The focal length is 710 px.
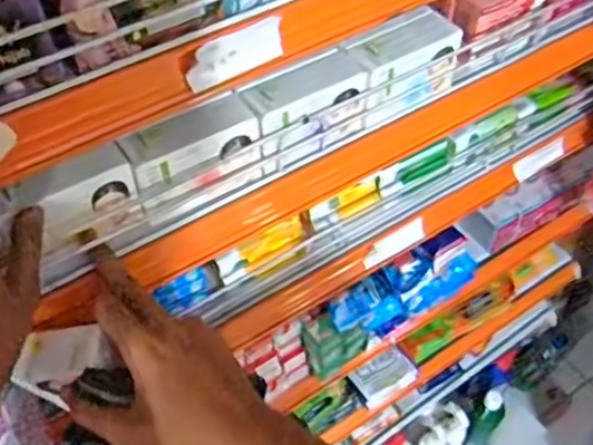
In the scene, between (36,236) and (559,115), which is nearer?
(36,236)

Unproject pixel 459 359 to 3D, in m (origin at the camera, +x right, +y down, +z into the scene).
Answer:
(0.273, 0.229, 1.184)

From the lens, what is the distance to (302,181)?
0.609 m

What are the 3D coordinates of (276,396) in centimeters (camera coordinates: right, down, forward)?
(-2.2, 19.5, 79.2)

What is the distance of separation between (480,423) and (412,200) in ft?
2.433

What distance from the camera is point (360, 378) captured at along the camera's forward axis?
0.991 m

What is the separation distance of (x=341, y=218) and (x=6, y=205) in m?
0.323

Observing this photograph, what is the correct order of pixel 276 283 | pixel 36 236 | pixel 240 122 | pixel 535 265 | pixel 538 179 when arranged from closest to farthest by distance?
pixel 36 236 < pixel 240 122 < pixel 276 283 < pixel 538 179 < pixel 535 265

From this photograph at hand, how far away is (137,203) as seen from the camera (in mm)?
489

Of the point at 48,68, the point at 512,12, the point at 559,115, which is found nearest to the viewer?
the point at 48,68

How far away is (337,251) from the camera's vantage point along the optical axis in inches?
27.02

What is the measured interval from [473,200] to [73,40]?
495mm

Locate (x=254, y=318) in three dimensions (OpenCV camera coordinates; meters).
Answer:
(-0.040, 0.093, 0.682)

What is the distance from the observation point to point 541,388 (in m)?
1.621

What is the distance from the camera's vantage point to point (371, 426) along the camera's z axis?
111.0 centimetres

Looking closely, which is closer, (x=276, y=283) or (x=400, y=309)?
(x=276, y=283)

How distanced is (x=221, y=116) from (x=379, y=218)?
25.5 cm

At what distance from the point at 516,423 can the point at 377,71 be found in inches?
44.22

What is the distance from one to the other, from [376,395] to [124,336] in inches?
24.53

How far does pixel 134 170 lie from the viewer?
1.554 ft

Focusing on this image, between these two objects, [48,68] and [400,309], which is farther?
[400,309]

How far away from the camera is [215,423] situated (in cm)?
42.3

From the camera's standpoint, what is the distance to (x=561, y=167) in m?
0.925
